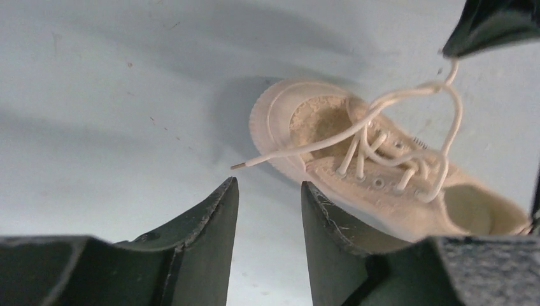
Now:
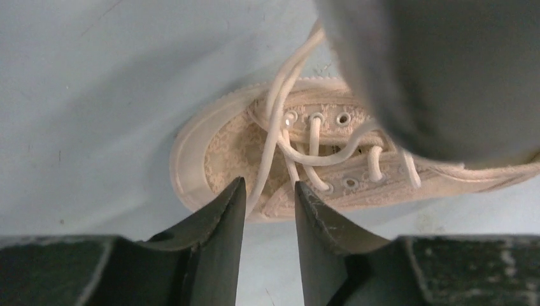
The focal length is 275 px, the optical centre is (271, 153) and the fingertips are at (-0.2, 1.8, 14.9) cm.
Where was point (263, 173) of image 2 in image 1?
[335, 139]
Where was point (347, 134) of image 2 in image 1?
[397, 153]
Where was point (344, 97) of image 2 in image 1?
[403, 135]
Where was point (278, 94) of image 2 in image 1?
[376, 106]
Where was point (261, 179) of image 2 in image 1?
[329, 141]
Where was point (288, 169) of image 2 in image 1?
[350, 149]
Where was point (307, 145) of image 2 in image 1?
[370, 143]
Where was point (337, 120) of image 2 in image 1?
[395, 143]
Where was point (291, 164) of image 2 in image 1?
[354, 147]
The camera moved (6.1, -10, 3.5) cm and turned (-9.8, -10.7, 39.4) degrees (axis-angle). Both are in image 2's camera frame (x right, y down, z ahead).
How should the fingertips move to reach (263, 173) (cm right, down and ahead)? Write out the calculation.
Same point in image 1: (335, 139)
Lens distortion: small
With the camera's turn undone = (335, 139) rotated by (9.8, 10.7, -39.4) degrees = (349, 33)
Disparity in y = 33 − 173 = -140 px
Pixels from centre = 33 − 153 = -120 px
Depth = (focal length × move down − pixels from centre × move ahead) ÷ disparity = (275 × (-10) − (-120) × 3.5) ÷ (-140) = (-2750 − (-420)) ÷ (-140) = -2330 ÷ (-140) = 16.6 cm
Right of the camera = (x − centre x) × depth ÷ focal length = (263 − 271) × 16.6 ÷ 275 = -0.5 cm
Down from the camera = (y − centre y) × depth ÷ focal length = (173 − 153) × 16.6 ÷ 275 = 1.2 cm
From the fingertips = (right, down, depth) − fingertips = (-0.5, 1.2, 16.6) − (-0.2, 1.8, 14.9) = (-0.3, -0.6, 1.7) cm
Between the fingers? maybe
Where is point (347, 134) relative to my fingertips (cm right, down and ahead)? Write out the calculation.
Same point in image 1: (397, 153)
Lens distortion: small
With the camera's turn undone = (397, 153) rotated by (9.8, 10.7, -39.4) degrees = (418, -5)
Disparity in y = -5 − 134 = -139 px
Pixels from centre = -5 − 153 = -158 px
Depth = (focal length × move down − pixels from centre × move ahead) ÷ disparity = (275 × (-10) − (-158) × 3.5) ÷ (-139) = (-2750 − (-553)) ÷ (-139) = -2197 ÷ (-139) = 15.8 cm
Right of the camera = (x − centre x) × depth ÷ focal length = (347 − 271) × 15.8 ÷ 275 = 4.4 cm
Down from the camera = (y − centre y) × depth ÷ focal length = (134 − 153) × 15.8 ÷ 275 = -1.1 cm
From the fingertips = (right, down, depth) − fingertips = (4.4, -1.1, 15.8) − (-0.2, 1.8, 14.9) = (4.6, -2.9, 0.9) cm
Between the fingers? no
